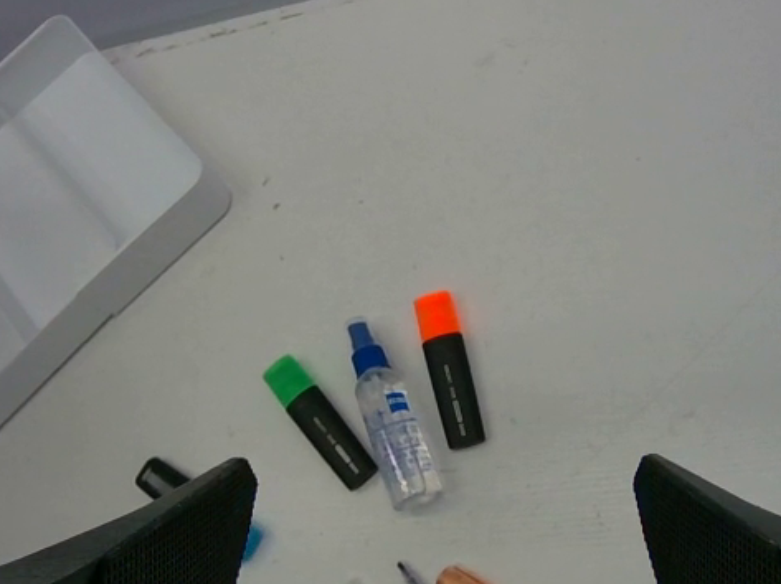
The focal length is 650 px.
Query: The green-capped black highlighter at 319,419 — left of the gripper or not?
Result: yes
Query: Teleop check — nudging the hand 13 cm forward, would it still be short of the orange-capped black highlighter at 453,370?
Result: yes
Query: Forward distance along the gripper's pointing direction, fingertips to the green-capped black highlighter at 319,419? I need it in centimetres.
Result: That'd be 17.0 cm.
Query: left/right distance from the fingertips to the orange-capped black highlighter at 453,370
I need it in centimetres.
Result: Maybe 0.3 cm to the right.
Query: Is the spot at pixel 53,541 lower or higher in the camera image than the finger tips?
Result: In the camera image, the spot at pixel 53,541 appears lower than the finger tips.
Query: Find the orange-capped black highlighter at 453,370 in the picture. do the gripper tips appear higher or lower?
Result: In the picture, the gripper tips appear lower than the orange-capped black highlighter at 453,370.
